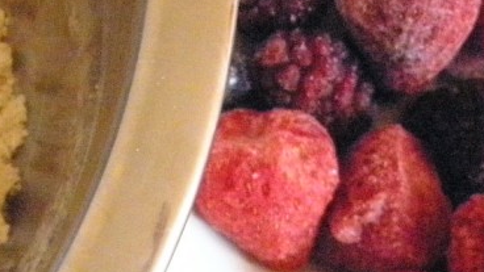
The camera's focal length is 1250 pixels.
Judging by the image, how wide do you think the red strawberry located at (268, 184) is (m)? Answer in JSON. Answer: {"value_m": 0.026}
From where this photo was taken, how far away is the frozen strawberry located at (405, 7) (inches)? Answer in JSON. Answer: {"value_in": 8.3}
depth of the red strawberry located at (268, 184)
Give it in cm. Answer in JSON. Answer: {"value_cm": 20.5}
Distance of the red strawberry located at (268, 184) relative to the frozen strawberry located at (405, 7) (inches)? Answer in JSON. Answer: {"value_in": 1.5}
